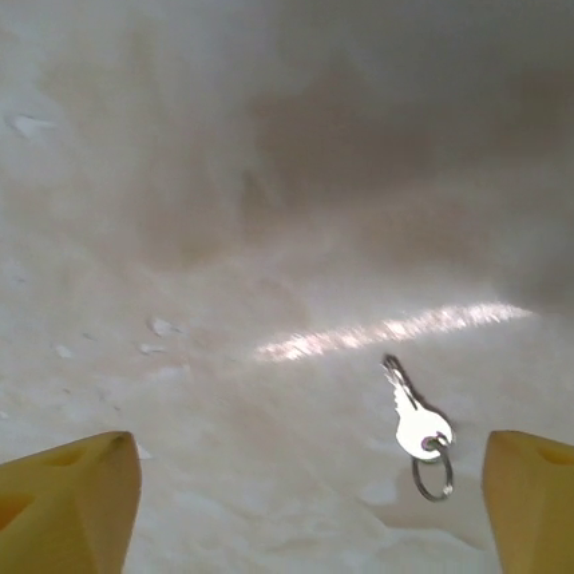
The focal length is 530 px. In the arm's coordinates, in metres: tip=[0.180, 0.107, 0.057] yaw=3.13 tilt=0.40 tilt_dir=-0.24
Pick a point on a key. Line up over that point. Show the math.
Key: at (418, 424)
Spot straight below the gripper: (381, 332)
Offset right in the image ≈ 0.011 m
Offset up in the image ≈ -0.025 m
Image right, in the arm's axes = (cos(yaw), sin(yaw)) = (cos(3.13), sin(3.13)) = (-1.000, 0.012)
Image up, in the arm's axes = (-sin(yaw), cos(yaw)) = (-0.012, -1.000)
Move = offset right × image right + offset up × image up = 0.011 × (-1.000, 0.012) + (-0.025) × (-0.012, -1.000) = (-0.011, 0.025) m
New position = tip + move = (0.180, 0.107) + (-0.011, 0.025) = (0.169, 0.132) m
Length of the move = √((-0.011)² + 0.025²) = 0.027 m
Lined up before the move (within 0.02 m)? 0.027 ≥ 0.02, so no
